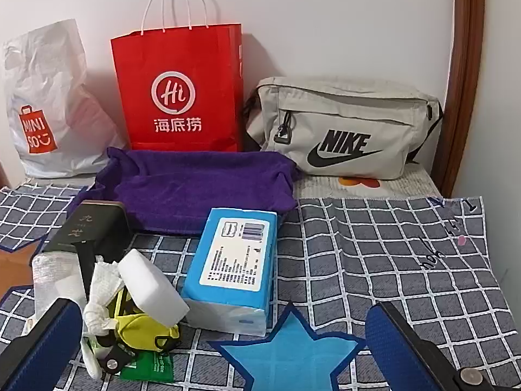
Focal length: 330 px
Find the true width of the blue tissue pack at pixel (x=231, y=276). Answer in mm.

About 91 millimetres.

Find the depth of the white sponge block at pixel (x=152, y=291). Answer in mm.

About 287 millimetres.

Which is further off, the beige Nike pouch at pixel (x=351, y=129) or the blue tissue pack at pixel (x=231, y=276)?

The beige Nike pouch.

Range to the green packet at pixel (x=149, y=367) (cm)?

About 30.5 centimetres.

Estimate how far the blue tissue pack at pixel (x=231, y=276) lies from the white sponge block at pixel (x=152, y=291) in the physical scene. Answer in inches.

About 3.7 inches.

